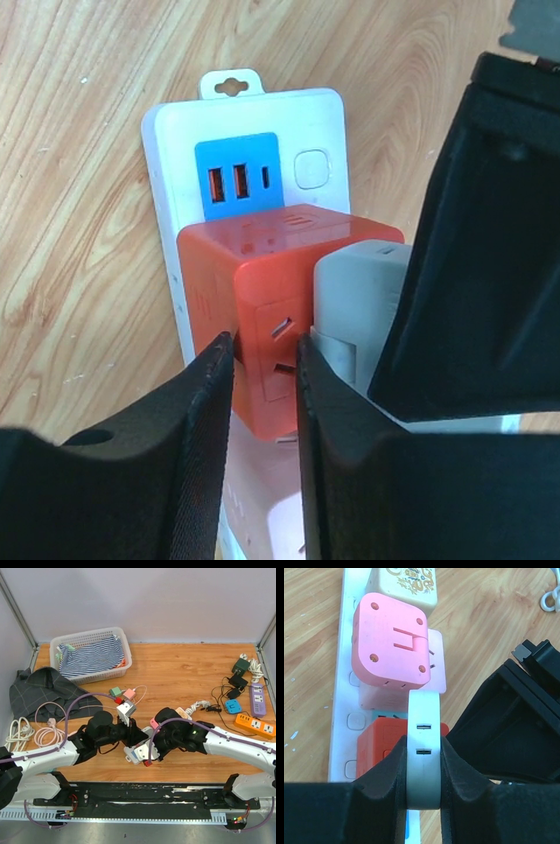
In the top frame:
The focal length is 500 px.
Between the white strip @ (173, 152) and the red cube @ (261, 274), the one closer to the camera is the red cube.
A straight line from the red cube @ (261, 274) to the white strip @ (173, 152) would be 0.064 m long.
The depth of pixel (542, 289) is 0.087 m.
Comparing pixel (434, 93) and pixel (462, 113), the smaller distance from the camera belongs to pixel (462, 113).
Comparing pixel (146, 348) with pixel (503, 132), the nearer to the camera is pixel (503, 132).
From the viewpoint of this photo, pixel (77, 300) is 0.206 m away.
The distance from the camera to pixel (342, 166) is 0.203 m.
